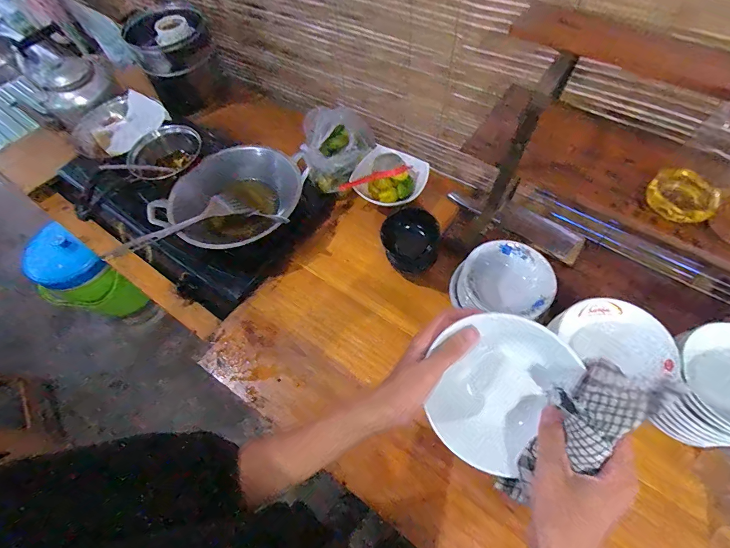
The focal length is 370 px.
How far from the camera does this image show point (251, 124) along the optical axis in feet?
3.893

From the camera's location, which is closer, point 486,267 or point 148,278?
point 486,267

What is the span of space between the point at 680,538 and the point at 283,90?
4.420ft

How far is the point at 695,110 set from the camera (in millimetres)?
562

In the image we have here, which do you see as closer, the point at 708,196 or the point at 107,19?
the point at 708,196

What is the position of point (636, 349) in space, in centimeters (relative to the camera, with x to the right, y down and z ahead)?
(39.4, 10.9, 53.4)

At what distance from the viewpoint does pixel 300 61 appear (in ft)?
3.541

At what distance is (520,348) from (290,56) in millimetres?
1050

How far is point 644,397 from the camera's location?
294 mm

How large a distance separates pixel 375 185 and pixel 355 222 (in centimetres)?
9.8

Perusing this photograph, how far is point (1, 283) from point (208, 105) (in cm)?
99.7

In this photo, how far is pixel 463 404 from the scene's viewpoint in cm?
39.5

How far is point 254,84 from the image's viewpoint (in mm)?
1094

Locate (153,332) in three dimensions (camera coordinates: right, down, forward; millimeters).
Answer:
(-884, 247, 1543)

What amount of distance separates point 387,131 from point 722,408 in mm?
826

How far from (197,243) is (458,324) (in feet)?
1.968

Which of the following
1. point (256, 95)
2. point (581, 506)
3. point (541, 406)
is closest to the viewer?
point (581, 506)

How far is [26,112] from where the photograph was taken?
3.330ft

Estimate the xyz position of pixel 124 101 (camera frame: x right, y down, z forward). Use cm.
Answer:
(-62.0, -44.4, 94.9)

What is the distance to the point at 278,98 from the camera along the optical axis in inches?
46.09

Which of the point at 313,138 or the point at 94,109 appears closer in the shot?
the point at 313,138

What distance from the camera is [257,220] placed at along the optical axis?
0.813m

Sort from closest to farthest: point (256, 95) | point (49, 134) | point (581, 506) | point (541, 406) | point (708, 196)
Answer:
point (581, 506) → point (541, 406) → point (708, 196) → point (49, 134) → point (256, 95)
